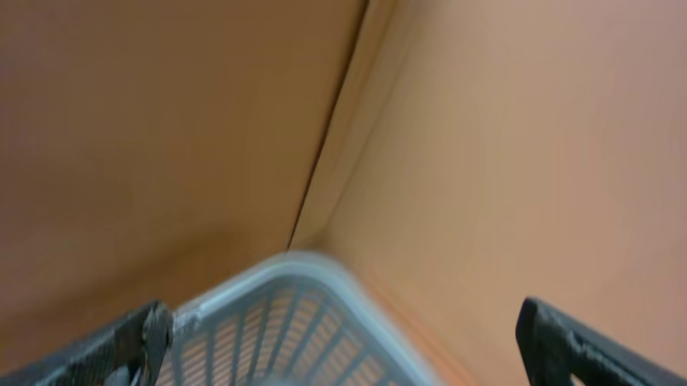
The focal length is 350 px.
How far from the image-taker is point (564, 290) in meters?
0.514

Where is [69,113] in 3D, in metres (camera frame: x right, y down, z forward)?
(-0.233, -0.069, 0.292)

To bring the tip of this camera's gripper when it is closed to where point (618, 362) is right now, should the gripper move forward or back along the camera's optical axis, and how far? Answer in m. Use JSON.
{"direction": "back", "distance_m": 0.034}

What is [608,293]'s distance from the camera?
475 mm

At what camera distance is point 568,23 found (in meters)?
0.400

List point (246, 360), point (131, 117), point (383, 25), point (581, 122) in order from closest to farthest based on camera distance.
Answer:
point (131, 117), point (581, 122), point (246, 360), point (383, 25)

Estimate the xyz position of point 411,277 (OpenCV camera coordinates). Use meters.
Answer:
(0.139, 0.172, 0.716)

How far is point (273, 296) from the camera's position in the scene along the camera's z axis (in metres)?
0.405

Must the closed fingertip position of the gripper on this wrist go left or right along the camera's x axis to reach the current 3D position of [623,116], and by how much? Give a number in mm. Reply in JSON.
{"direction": "right", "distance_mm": 322}

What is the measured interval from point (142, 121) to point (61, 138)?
0.224ft

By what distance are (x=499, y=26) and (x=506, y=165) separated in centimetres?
19.0

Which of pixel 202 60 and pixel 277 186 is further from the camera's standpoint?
pixel 277 186

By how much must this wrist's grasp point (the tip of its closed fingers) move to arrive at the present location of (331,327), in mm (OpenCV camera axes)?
(-15, 129, 326)

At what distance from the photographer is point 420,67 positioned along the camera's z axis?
1.785 feet

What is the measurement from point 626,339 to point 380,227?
42.4 cm

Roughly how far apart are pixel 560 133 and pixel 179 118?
1.524 ft

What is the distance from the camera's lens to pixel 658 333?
0.450m

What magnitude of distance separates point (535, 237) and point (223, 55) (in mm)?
489

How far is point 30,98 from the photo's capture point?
266mm

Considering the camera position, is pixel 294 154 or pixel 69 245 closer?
pixel 69 245

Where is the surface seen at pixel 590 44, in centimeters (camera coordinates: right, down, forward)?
(28.2, -17.1, 39.4)

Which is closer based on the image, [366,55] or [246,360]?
[246,360]

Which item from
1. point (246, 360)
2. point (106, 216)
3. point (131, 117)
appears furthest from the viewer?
point (246, 360)

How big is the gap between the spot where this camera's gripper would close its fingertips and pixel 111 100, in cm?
32.3

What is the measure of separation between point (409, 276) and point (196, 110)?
1.699 feet

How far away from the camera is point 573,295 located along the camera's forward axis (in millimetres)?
507

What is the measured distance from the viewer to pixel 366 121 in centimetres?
63.4
